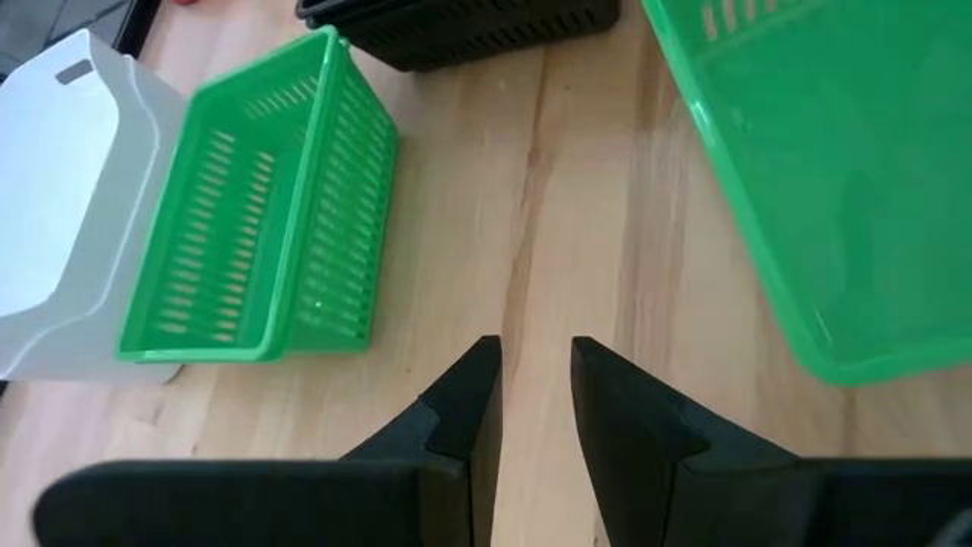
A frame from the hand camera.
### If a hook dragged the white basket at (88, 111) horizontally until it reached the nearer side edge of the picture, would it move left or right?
Left

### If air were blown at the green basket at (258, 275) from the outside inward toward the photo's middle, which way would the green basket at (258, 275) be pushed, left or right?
Right

